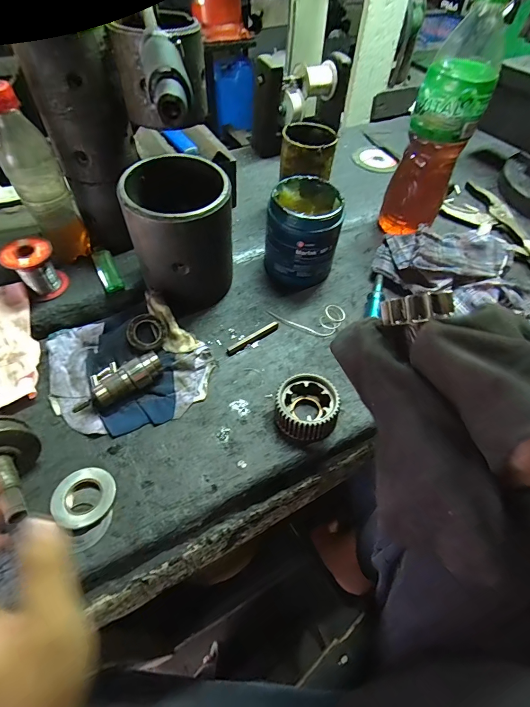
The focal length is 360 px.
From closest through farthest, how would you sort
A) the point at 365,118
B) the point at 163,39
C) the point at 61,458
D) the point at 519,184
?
the point at 163,39
the point at 61,458
the point at 519,184
the point at 365,118

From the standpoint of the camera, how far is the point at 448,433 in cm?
19.6

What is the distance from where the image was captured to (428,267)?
0.448m

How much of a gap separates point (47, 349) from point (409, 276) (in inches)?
17.62

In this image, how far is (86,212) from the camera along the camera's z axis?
0.452 metres

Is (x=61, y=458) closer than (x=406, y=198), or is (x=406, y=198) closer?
(x=61, y=458)

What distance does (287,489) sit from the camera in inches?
13.63

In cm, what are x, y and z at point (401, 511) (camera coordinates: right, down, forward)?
(8.8, 10.2, 22.8)

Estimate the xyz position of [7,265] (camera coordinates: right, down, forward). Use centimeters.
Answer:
(-28.0, -9.5, 39.1)

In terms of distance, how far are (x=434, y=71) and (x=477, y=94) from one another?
0.056m

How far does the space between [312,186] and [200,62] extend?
17.2 cm

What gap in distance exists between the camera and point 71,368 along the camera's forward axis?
376 mm

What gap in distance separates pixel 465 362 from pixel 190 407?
26.7cm

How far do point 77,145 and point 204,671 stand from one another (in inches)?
39.59

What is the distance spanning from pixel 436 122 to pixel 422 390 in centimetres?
37.9

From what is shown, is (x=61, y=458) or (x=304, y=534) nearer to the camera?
(x=61, y=458)

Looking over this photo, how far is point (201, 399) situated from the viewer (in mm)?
374

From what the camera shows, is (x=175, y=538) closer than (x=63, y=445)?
Yes

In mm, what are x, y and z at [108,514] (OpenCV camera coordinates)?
(-134, 138, 306)

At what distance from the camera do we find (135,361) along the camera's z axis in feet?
1.178

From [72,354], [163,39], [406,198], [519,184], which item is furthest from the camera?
[519,184]

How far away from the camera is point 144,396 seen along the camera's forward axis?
367mm

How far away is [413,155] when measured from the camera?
18.42 inches
